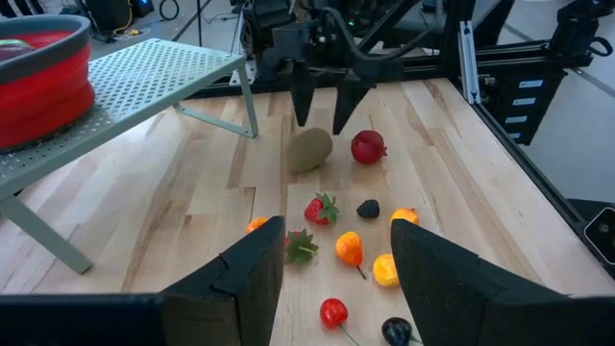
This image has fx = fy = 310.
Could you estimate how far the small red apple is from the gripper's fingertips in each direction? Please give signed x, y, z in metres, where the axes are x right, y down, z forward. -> (0.069, -0.057, 0.313)
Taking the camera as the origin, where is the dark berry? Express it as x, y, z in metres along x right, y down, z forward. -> (0.068, 0.038, 0.365)
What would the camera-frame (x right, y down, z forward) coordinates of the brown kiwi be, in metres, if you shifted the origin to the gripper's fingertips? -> (-0.011, -0.057, 0.342)
